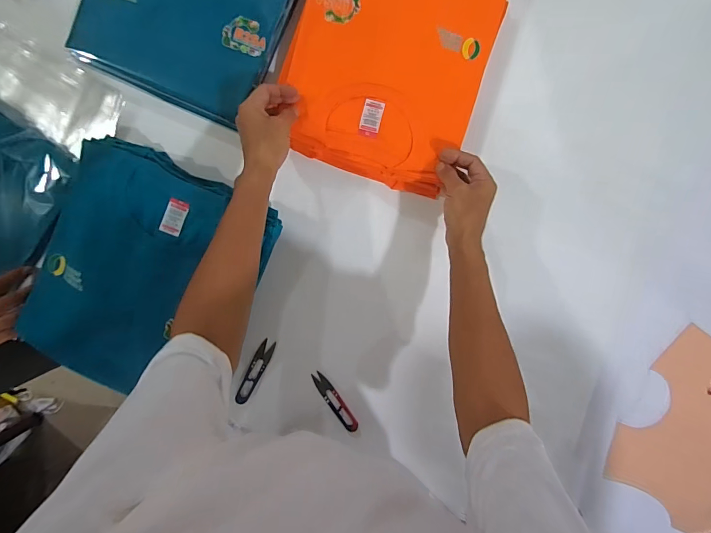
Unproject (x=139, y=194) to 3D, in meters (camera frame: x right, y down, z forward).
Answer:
(-0.310, -0.103, 0.525)

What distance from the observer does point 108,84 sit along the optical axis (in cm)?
56.3

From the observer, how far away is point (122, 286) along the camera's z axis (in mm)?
523

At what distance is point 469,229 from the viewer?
0.491 metres

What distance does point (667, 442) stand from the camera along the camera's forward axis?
662 millimetres

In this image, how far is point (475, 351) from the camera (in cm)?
46.9

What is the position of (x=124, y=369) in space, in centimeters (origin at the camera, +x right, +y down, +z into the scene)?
(-31.2, 14.0, 49.5)

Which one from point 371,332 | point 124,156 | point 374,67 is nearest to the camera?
point 124,156

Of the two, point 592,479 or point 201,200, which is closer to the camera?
point 201,200

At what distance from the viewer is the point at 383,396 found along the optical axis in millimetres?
622

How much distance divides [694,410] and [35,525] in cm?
91.1

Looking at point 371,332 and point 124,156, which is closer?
point 124,156

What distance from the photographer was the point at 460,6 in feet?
1.743

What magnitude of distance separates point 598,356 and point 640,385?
0.075 metres

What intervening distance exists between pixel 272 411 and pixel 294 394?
49 mm

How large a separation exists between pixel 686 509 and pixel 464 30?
2.957 ft

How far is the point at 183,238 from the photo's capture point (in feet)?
1.751

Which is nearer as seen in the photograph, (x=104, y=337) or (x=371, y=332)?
(x=104, y=337)

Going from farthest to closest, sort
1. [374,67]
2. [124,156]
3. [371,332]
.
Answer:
1. [371,332]
2. [374,67]
3. [124,156]

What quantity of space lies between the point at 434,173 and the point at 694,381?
0.597m

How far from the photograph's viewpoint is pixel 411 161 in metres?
0.558

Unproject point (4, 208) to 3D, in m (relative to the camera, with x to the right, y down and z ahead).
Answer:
(-0.547, -0.091, 0.572)

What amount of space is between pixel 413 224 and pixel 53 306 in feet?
1.778
